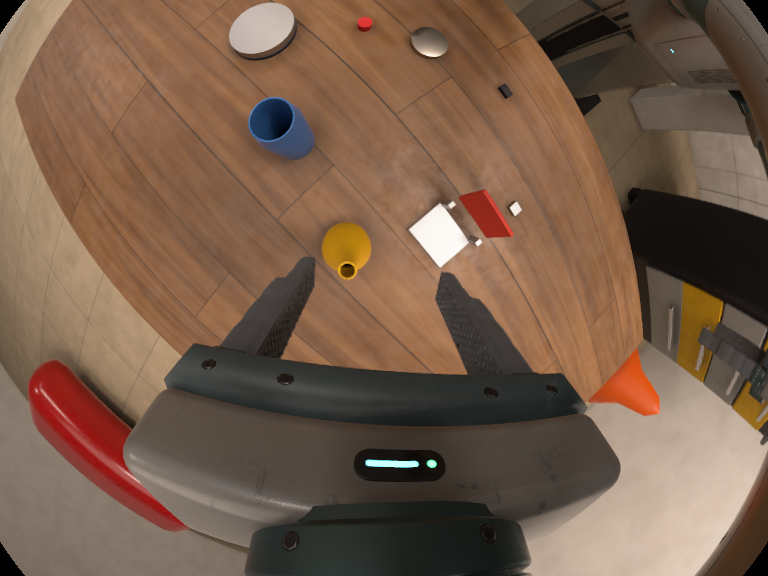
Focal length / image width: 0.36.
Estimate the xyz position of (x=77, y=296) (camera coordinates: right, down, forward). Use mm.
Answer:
(-2270, 63, 1142)

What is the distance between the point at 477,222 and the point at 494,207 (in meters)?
0.06

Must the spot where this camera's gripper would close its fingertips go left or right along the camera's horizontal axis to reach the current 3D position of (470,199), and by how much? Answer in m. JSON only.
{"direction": "right", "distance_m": 0.144}

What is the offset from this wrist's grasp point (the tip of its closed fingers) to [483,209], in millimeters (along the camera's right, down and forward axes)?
(164, -119, 204)

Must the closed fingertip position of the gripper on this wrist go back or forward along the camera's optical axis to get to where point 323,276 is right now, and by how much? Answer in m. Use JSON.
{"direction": "forward", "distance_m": 0.297}

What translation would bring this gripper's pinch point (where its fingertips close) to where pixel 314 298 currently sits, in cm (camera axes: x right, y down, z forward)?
(-12.7, 2.7, 30.9)

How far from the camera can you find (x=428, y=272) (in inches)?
20.92

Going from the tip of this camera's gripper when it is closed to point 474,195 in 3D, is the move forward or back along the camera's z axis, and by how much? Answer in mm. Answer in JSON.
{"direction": "forward", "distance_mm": 193}

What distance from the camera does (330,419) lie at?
61 mm

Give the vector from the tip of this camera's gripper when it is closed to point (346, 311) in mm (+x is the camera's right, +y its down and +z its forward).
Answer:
(-68, 52, 328)

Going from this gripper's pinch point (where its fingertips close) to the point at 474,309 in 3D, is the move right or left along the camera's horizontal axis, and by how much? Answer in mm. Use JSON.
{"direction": "right", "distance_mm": 56}

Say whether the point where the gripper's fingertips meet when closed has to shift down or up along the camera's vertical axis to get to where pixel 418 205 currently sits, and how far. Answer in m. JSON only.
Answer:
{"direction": "up", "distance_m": 0.142}

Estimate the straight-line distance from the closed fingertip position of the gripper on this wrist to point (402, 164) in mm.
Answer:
324

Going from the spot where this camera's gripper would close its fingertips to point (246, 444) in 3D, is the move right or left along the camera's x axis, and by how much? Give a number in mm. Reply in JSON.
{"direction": "left", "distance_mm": 24}

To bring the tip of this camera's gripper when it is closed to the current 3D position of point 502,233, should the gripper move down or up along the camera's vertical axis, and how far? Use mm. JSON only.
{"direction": "up", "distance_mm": 83}

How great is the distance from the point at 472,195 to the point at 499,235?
8.4cm

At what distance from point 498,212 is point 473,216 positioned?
5.8cm

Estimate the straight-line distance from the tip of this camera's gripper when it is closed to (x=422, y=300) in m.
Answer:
0.35

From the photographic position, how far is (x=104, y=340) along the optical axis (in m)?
1.29

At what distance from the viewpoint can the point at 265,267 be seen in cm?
48.2
